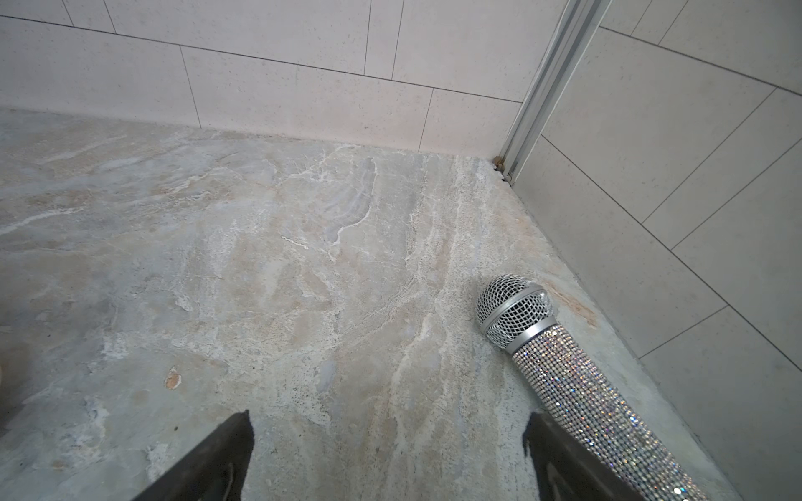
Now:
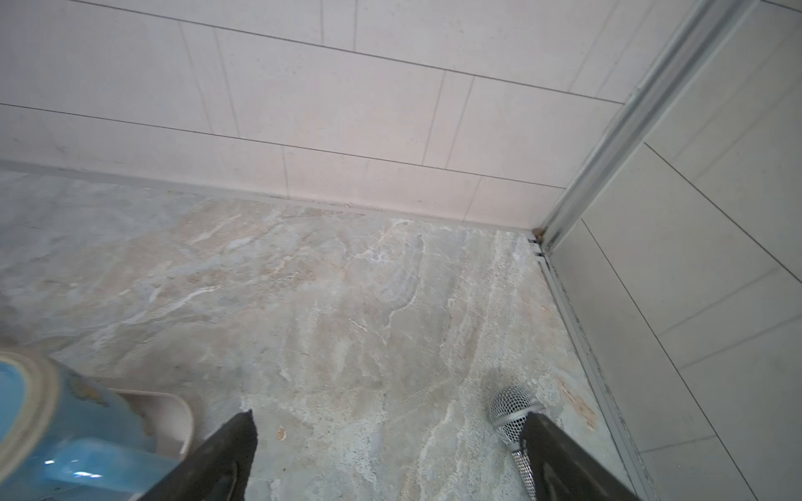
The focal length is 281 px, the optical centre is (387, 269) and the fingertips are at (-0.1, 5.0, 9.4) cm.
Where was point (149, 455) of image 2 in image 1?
out of view
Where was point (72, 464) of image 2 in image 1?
out of view
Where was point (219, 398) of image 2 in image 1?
[64, 342]
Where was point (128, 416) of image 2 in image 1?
out of view
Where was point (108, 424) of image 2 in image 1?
out of view
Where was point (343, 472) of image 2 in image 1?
[277, 418]
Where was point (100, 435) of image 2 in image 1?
out of view
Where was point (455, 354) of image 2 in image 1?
[425, 266]
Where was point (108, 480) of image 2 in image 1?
out of view
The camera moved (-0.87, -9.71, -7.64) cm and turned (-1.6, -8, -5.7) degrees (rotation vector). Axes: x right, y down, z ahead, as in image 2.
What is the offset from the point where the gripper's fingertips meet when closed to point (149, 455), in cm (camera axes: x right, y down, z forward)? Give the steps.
Match in image 1: out of view, so can't triangulate
Depth ≈ 17.9 cm
Right of the camera ≈ -15.1 cm
Down from the camera ≈ 11.0 cm
From the fingertips = (right, down, depth) - fingertips = (-15.1, 11.0, 17.9) - (-0.1, 5.0, 9.4) = (-15.0, 6.0, 8.5) cm
Is that point where the fingertips would close? no
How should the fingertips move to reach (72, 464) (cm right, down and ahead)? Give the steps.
Match in image 1: out of view, so can't triangulate
Depth ≈ 15.0 cm
Right of the camera ≈ -16.9 cm
Down from the camera ≈ 9.7 cm
From the fingertips = (right, down, depth) - fingertips = (-16.9, 9.7, 15.0) - (-0.1, 5.0, 9.4) = (-16.8, 4.7, 5.6) cm
Is that point where the fingertips would close? no
